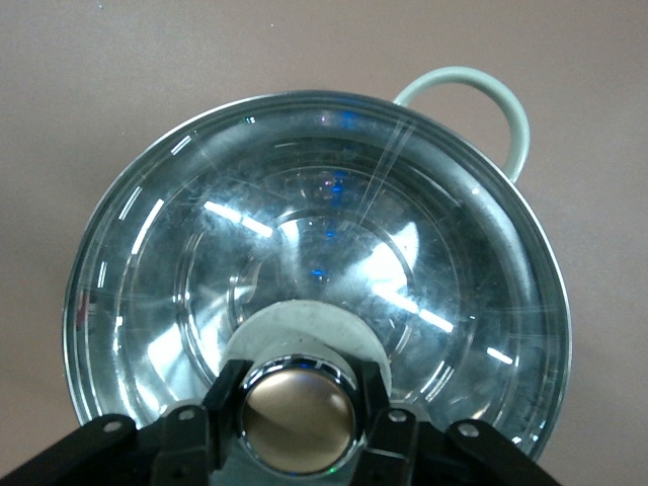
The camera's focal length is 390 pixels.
Prompt: Does the lid @ 334,224 or the copper-toned knob @ 299,417 sit farther from the camera? Format: JSON
Response: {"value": "lid"}

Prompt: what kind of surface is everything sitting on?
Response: a plain brownish surface

Prompt: For this image, is the point at 426,241 less than 9 centimetres away from the camera? Format: JSON
Response: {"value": false}

Prompt: When you look at this photo, can you tell me which of the two, the point at 508,207 or the point at 148,260, is positioned farther away from the camera that took it? Format: JSON
Response: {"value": "point at 148,260"}

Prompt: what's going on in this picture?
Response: a black gripper is at the knob of a shiny, see-through lid on a pot with a pale green handle, seen from above.

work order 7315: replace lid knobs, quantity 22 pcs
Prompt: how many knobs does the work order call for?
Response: 22 pcs

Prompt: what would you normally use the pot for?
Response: cooking food

